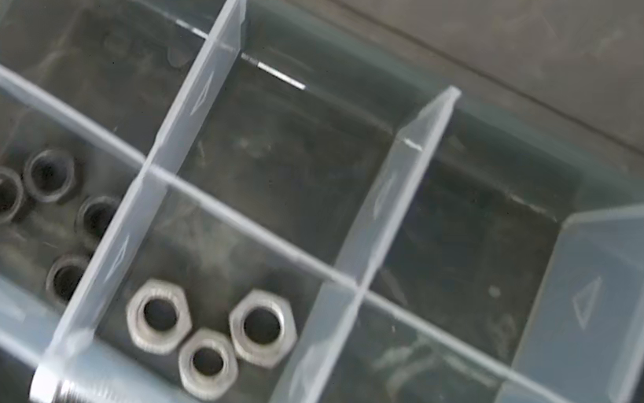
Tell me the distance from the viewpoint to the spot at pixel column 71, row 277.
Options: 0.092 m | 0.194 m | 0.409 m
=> 0.194 m
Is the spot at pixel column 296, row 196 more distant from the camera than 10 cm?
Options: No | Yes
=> Yes
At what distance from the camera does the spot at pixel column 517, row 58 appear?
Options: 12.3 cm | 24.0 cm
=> 24.0 cm
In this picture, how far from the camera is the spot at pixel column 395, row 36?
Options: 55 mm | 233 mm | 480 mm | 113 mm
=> 233 mm
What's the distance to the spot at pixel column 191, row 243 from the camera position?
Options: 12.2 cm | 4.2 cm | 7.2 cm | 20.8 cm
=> 20.8 cm
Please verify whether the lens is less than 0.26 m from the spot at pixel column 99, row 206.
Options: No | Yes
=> Yes
